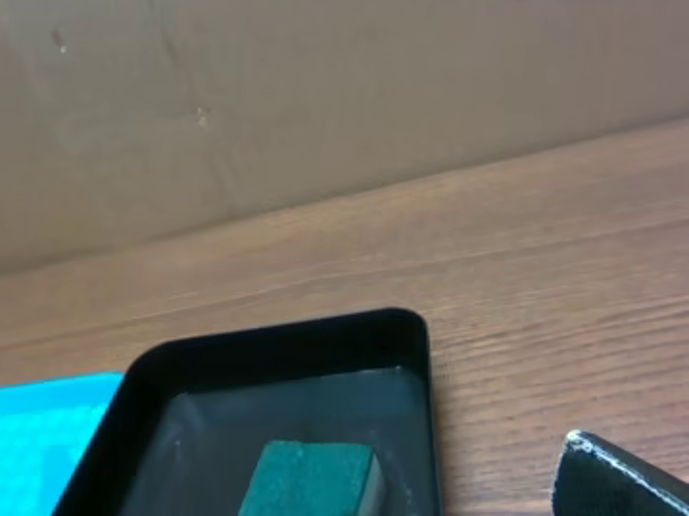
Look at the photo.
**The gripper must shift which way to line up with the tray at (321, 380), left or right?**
right

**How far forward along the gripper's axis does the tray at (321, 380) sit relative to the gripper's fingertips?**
24.0 cm

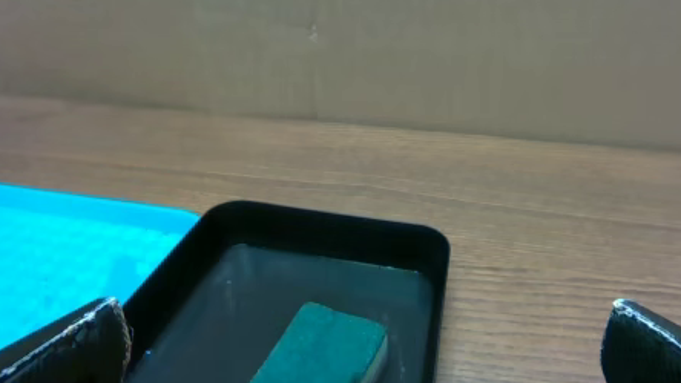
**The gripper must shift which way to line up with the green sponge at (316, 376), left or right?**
left

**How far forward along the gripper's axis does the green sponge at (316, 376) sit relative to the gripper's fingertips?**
11.5 cm

